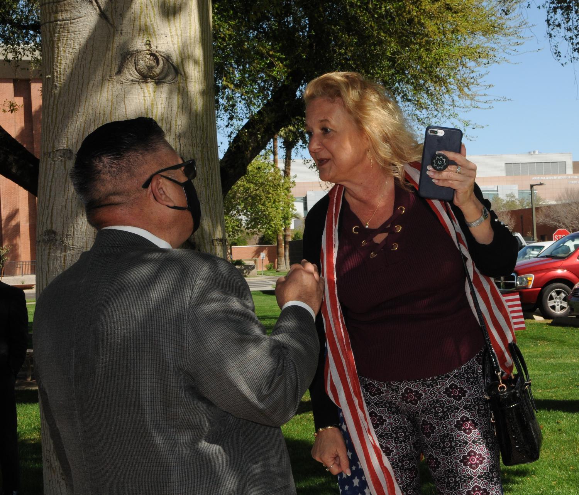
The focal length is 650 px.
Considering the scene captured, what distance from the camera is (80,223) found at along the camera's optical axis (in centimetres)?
275

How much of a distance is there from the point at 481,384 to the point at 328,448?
64 centimetres

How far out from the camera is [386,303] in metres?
2.51

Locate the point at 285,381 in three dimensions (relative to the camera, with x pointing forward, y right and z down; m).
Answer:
(1.67, -0.01, 0.34)

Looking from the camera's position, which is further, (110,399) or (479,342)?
(479,342)

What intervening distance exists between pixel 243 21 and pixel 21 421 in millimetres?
6750

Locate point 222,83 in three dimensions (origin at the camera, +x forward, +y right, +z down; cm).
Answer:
(1092, -113, -275)

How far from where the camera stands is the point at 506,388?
7.77 feet

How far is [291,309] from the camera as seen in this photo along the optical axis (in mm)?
1920

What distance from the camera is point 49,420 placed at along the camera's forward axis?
6.45 feet

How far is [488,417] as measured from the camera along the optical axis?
2.43 m

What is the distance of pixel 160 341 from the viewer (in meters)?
1.61

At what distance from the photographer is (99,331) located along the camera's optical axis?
5.35 ft

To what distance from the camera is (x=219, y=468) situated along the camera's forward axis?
1.68 m

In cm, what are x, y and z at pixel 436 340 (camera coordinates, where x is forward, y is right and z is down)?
(245, 55, 35)

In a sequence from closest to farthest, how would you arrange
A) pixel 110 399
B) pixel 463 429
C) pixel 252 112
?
pixel 110 399
pixel 463 429
pixel 252 112

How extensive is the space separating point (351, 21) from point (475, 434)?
930cm

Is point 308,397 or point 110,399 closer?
point 110,399

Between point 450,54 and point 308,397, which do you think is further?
point 450,54

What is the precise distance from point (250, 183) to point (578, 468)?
129 feet

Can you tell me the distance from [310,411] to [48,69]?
19.9 feet

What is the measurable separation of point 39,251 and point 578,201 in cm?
6403

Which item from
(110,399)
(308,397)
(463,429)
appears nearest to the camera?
(110,399)
